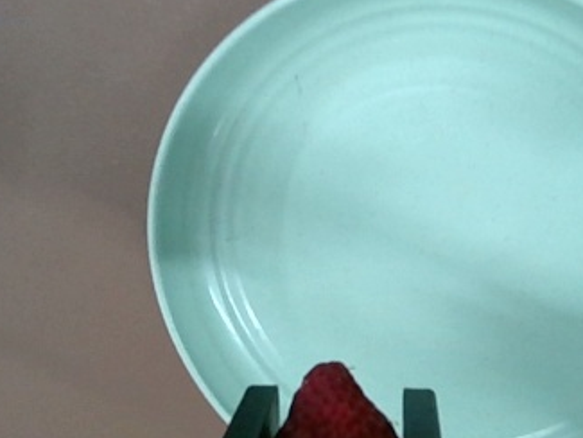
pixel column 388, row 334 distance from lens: 25.9 cm
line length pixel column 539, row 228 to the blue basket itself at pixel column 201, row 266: not in this picture
